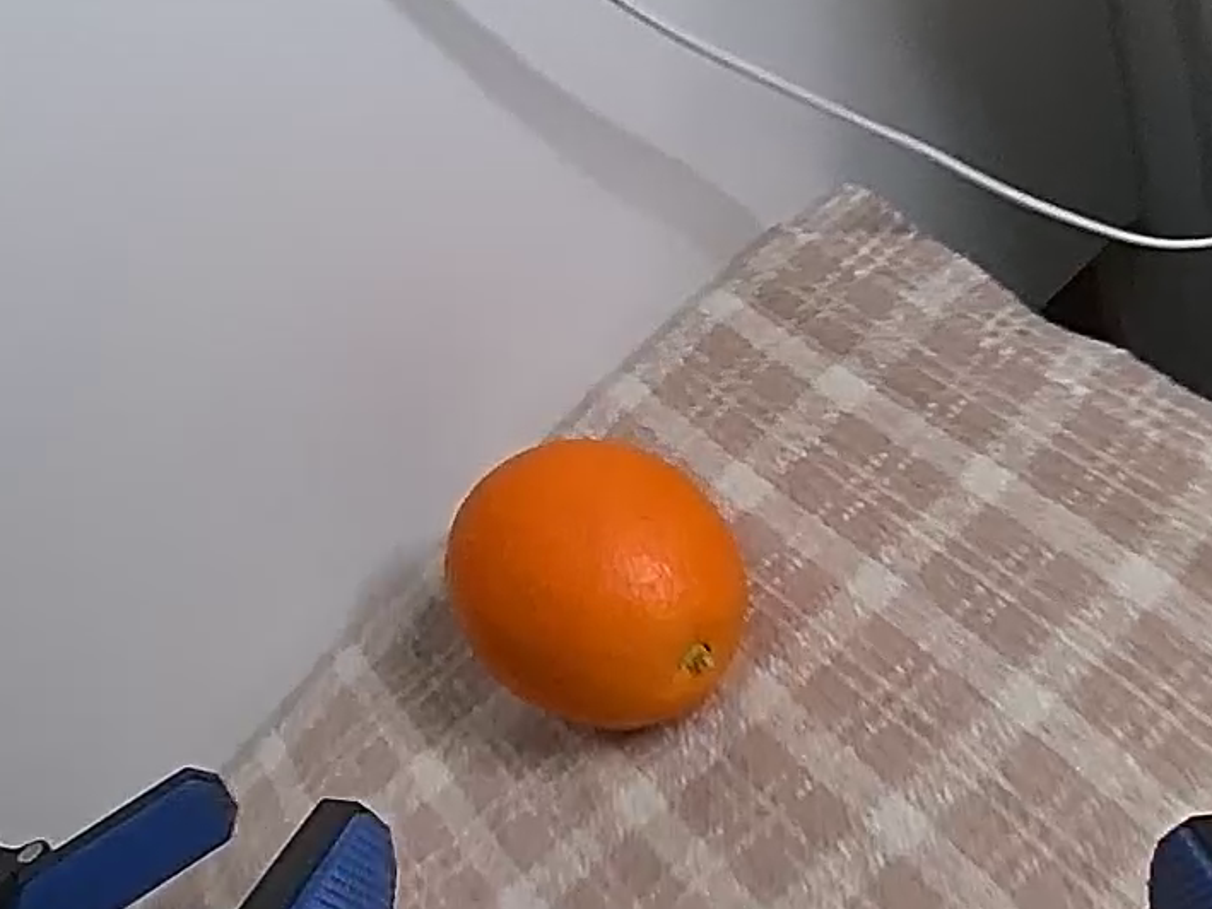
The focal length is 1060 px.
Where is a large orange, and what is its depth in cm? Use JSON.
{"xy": [590, 571], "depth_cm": 22.2}
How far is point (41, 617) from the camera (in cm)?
23.9
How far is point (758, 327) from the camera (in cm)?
30.4
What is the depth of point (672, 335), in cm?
31.3
